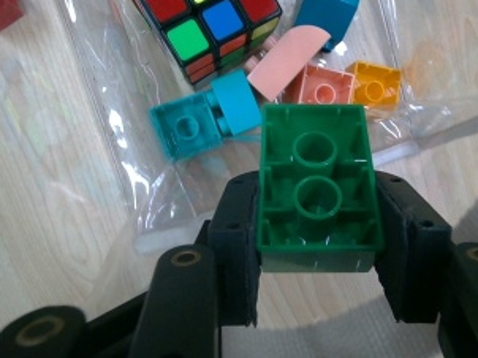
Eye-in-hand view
With y pointing up, when moving the mouse from the orange brick located at (377, 83) to the green two-stud brick located at (315, 189), is the vertical offset positive or negative?
Answer:
Negative
A person facing toward the camera: which side of the orange brick located at (377, 83) is the teal brick located at (182, 127) on for them, left or right?
Answer:
Right
A tight bounding box around the blue brick located at (328, 10) must grow to also include the teal brick located at (182, 127). Which side edge has to be pushed outward, the right or left one?
Answer:
Left
Sorting objects by depth in ascending order, with depth measured from the camera, which comes first, the blue brick located at (328, 10) or the green two-stud brick located at (315, 189)?
Answer:
The green two-stud brick
Suppose someone stood far beyond both objects, looking straight back toward the camera. Which would be farther from them, the teal brick located at (182, 127) or the green two-stud brick located at (315, 189)?
Answer:
The green two-stud brick
